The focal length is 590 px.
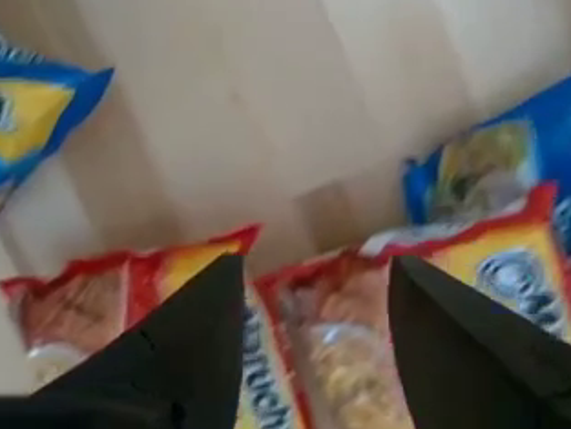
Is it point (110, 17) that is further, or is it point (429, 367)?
point (110, 17)

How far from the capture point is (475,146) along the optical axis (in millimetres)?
233

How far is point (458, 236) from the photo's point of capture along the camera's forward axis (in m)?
0.21

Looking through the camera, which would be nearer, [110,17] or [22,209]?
[110,17]

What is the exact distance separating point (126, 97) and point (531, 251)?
171 millimetres

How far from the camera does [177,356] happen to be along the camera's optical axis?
0.220ft

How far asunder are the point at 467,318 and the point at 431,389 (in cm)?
1.4

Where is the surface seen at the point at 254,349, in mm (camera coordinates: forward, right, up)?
(243, -13, -55)

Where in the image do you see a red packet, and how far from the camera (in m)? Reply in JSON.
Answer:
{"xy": [294, 395], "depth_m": 0.250}

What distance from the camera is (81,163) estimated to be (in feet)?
0.85

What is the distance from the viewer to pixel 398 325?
10.0 centimetres

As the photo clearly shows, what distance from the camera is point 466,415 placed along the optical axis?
7.6cm

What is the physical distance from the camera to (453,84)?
0.806 feet

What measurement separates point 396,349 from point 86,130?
0.20 metres

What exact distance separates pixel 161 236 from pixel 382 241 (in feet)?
0.33

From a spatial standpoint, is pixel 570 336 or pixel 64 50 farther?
pixel 64 50

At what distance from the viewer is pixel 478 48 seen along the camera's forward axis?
0.24 meters

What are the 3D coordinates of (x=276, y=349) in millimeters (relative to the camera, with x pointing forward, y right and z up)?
(244, -4, -55)
